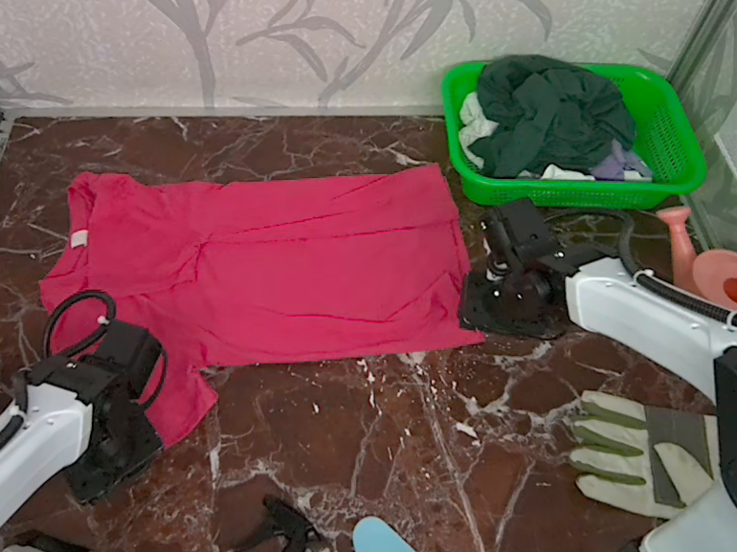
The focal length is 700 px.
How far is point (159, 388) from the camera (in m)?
0.766
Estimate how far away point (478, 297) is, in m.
0.850
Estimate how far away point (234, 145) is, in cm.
120.5
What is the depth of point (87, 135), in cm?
122.1
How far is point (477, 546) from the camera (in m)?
0.800
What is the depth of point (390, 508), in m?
0.826
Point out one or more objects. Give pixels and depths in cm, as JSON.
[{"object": "dark green t-shirt", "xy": [547, 111], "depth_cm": 106.5}, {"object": "white garment in basket", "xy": [476, 125], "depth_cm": 118.6}]
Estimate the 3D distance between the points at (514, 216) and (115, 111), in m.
0.786
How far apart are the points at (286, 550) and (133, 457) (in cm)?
20.0
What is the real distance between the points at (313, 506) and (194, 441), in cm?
16.5
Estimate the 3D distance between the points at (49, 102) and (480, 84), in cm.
75.6
